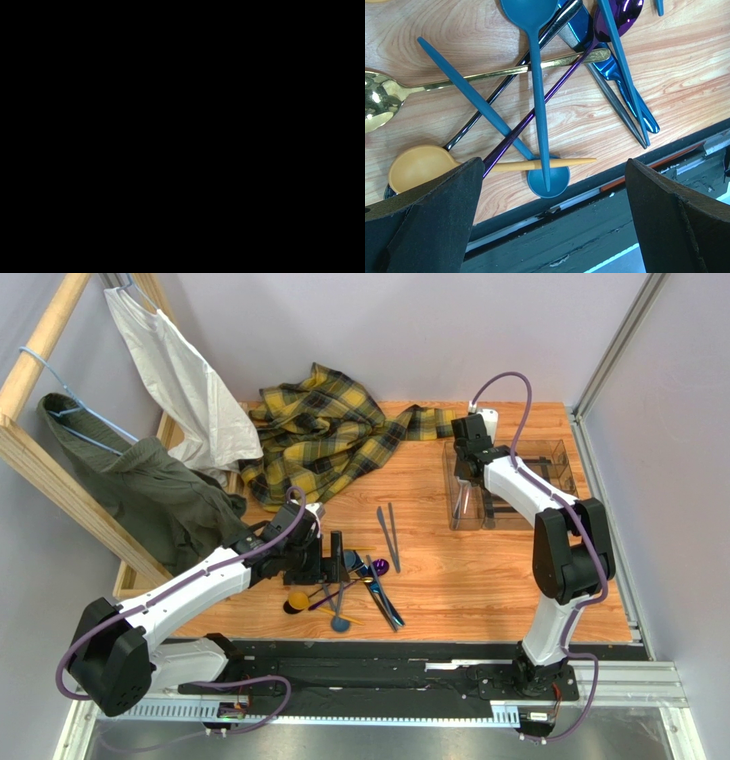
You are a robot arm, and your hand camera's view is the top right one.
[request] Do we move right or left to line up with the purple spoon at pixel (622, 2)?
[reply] Right.
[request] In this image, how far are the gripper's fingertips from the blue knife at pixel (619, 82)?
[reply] 12.8 cm.
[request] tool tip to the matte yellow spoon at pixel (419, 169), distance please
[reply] 10.3 cm.
